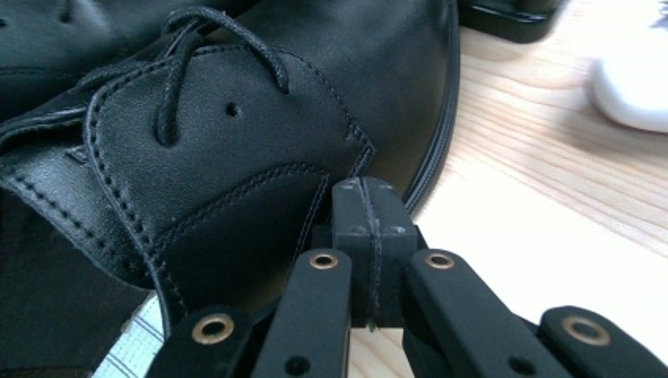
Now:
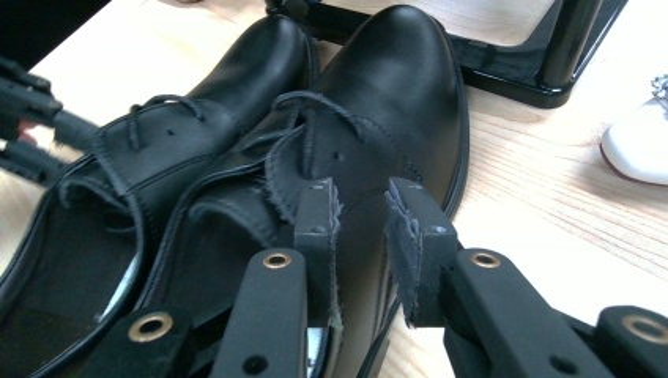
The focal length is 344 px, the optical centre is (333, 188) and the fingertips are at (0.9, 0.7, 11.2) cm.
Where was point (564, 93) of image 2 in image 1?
[545, 23]
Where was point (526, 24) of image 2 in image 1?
out of view
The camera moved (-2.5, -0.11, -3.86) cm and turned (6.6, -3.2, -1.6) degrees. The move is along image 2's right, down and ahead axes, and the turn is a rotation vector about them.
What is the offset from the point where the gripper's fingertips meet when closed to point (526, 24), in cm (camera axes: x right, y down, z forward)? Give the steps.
Same point in image 1: out of view, so can't triangulate
Depth ≈ 24.5 cm
Right of the camera ≈ 14.0 cm
Down from the camera ≈ -11.9 cm
Offset = (right, down, depth) − fingertips = (14.0, -11.9, 24.5) − (0.9, 0.7, 11.2) = (13.1, -12.6, 13.3) cm
Between the fingers? no
